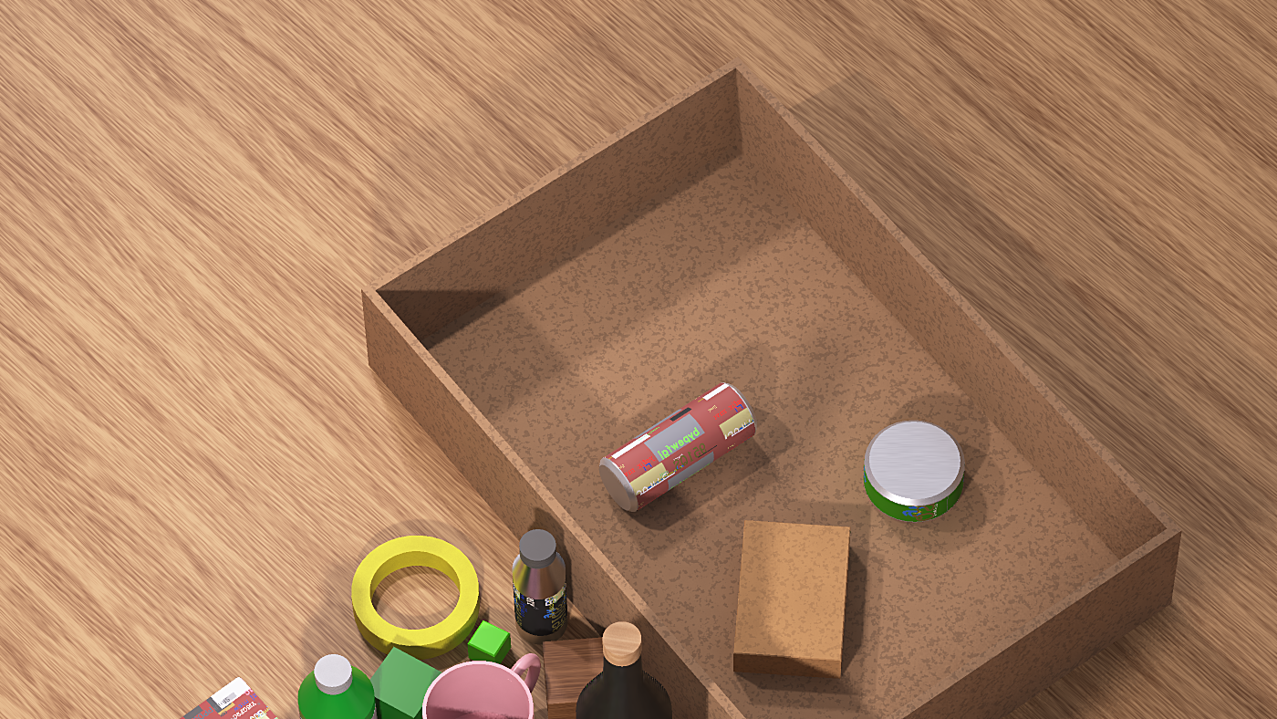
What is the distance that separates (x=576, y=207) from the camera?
4.605 m

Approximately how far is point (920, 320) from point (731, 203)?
0.221 metres

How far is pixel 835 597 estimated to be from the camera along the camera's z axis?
14.501 ft

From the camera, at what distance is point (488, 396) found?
4568mm

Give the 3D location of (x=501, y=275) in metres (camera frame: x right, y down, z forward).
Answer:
(-0.119, -0.073, 4.606)

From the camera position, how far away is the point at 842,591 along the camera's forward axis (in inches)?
174.12

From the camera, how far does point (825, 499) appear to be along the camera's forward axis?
4508 mm

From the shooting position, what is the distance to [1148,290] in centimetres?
462.3

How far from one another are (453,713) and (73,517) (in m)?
0.383

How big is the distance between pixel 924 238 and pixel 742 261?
161 mm

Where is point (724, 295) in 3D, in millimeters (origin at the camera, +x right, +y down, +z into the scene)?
(75, -56, 4621)

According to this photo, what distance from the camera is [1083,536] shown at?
4.486 meters

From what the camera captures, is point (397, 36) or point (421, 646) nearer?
point (421, 646)

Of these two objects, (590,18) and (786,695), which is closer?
(786,695)

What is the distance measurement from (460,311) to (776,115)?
1.058 ft

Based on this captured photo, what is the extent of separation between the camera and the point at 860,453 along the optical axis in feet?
14.870

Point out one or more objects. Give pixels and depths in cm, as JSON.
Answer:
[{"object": "mug", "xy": [483, 691], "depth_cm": 437.0}]

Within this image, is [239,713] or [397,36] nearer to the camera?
[239,713]
